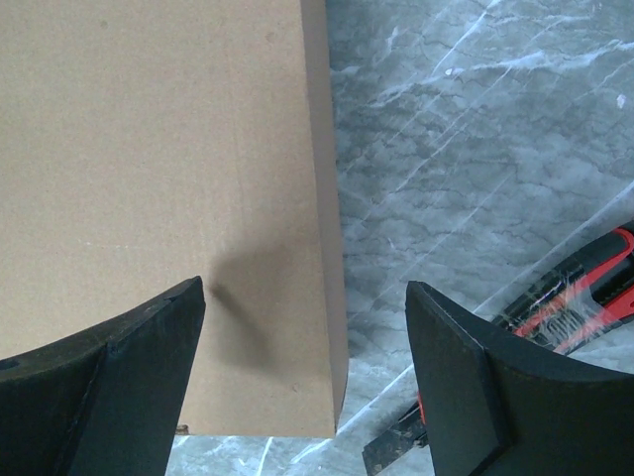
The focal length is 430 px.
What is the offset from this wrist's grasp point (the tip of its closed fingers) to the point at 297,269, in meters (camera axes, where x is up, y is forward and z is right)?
(0.007, 0.007, -0.003)

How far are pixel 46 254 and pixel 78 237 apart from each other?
16mm

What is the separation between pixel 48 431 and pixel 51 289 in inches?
4.82

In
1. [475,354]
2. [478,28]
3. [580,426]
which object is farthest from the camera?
[478,28]

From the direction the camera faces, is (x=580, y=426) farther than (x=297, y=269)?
No

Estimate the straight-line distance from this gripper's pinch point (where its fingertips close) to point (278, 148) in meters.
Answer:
0.05

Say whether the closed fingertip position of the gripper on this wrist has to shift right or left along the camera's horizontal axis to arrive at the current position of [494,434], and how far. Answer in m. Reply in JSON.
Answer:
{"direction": "right", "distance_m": 0.034}

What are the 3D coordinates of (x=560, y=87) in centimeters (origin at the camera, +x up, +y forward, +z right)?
(6.9, 19.5, 11.2)

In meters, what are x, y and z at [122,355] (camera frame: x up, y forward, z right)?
(-0.024, 0.090, -0.041)

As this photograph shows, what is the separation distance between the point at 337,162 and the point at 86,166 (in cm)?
11.1

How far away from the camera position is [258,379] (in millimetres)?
165

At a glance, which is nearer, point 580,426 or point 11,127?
point 580,426

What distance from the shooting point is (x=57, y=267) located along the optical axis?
0.17 meters

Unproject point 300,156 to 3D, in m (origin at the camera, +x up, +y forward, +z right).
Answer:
(0.028, 0.149, -0.006)

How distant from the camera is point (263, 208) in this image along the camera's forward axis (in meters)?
0.15

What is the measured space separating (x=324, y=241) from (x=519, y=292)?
116 millimetres

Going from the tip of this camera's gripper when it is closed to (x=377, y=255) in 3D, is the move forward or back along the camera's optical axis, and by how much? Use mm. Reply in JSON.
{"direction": "forward", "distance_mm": 70}

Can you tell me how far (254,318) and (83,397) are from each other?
8.7 cm

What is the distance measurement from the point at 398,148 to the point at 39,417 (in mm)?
180

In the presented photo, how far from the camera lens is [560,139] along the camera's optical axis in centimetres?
19.9

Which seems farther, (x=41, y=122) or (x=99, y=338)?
(x=41, y=122)

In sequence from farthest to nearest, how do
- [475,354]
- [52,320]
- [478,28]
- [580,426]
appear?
[478,28]
[52,320]
[475,354]
[580,426]

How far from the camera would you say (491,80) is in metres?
0.20

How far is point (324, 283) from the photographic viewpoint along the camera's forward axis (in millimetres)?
157

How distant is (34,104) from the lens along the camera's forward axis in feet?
0.52

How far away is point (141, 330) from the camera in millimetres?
100

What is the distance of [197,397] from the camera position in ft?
0.56
